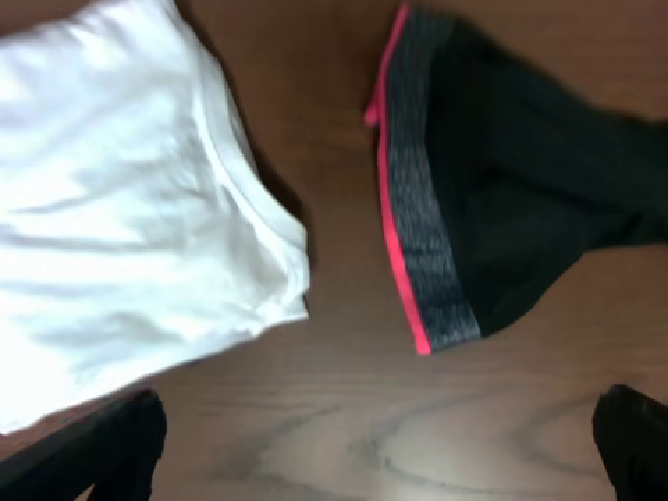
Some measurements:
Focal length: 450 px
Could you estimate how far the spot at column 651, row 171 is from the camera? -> 308 mm
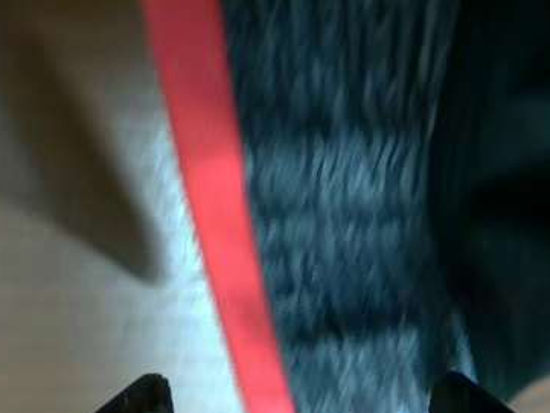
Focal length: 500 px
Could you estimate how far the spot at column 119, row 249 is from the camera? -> 104 mm
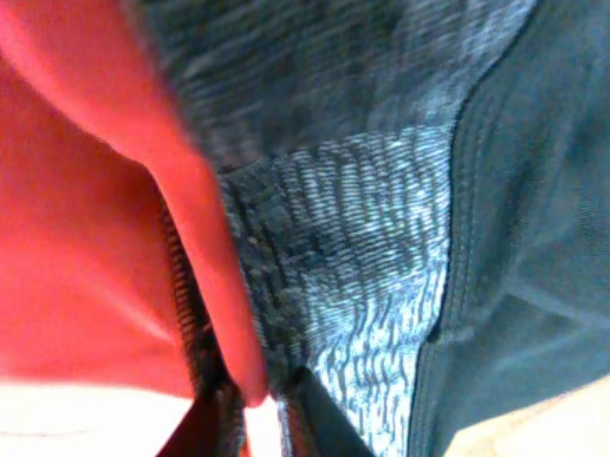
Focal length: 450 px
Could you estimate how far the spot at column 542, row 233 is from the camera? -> 150 mm
